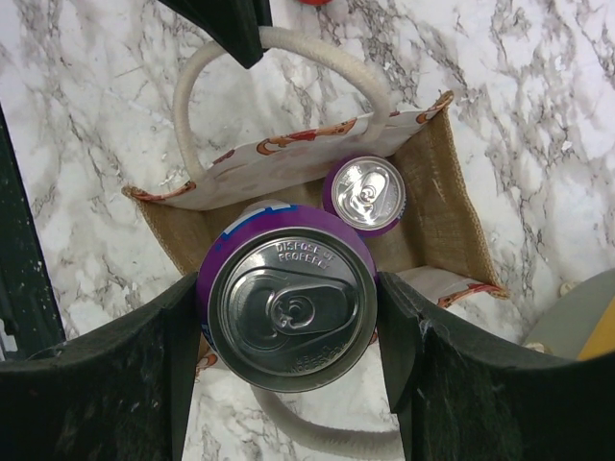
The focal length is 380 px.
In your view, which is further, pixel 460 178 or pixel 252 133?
pixel 252 133

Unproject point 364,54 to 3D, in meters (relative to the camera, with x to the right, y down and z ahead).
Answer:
(0.057, -0.185, 0.391)

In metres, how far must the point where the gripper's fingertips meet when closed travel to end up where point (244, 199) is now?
0.238

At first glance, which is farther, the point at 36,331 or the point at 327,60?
the point at 36,331

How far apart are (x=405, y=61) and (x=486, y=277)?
25.4 cm

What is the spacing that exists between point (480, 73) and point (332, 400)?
0.373 metres

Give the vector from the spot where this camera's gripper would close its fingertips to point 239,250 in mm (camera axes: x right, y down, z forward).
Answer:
(-15, -13, -32)

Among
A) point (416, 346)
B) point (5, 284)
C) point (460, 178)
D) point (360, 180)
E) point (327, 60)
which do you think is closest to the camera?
point (416, 346)

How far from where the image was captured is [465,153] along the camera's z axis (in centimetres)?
39.1

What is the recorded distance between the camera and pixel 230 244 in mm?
121

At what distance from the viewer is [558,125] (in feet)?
1.285

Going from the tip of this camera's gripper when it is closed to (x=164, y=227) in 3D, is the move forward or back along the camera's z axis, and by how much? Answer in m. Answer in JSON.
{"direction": "forward", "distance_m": 0.095}

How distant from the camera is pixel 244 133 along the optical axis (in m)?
0.390

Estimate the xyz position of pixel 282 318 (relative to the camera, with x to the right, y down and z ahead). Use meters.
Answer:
(-0.008, 0.027, 0.119)

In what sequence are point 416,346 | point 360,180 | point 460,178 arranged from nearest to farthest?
point 416,346 < point 460,178 < point 360,180

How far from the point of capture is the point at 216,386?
38.9 cm

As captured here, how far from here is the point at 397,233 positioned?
386mm

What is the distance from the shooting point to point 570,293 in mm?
350

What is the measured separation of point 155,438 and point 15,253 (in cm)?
40.1

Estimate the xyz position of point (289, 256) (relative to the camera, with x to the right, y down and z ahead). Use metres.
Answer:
(-0.006, 0.008, 0.119)

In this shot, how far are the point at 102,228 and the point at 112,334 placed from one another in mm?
348

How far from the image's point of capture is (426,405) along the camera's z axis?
0.283ft

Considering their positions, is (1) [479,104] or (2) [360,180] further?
(1) [479,104]

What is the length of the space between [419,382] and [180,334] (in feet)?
0.218

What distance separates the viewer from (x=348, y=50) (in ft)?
1.280

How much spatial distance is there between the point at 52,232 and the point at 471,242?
39.9 centimetres

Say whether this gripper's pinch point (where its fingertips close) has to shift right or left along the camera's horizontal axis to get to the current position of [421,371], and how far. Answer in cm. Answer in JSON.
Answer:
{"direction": "right", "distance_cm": 3.4}
